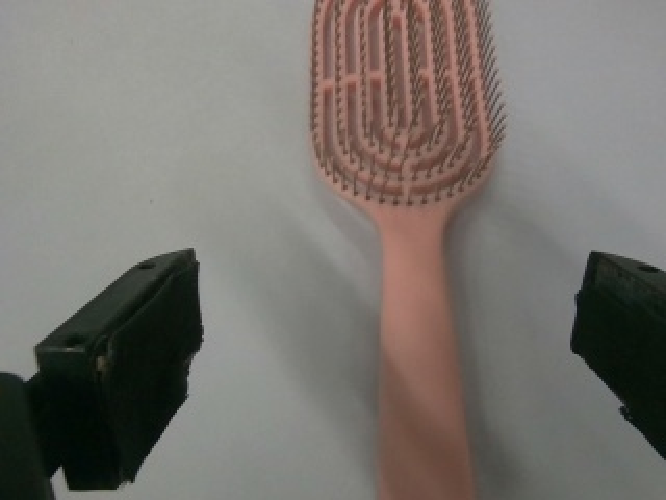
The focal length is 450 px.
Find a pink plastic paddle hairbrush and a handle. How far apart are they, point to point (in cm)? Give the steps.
Pink plastic paddle hairbrush: pixel (406, 109), depth: about 17.4 cm
Handle: pixel (425, 469), depth: about 12.9 cm
Difference in the image plane: about 11.7 cm
Depth difference = 17.4 - 12.9 = 4.5 cm
Straight-line distance = sqrt(difference in the image plane^2 + depth difference^2) = sqrt(11.7^2 + 4.5^2) = 12.5 cm
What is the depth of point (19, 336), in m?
0.170
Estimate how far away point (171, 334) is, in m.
0.080
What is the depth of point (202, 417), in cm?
15.9
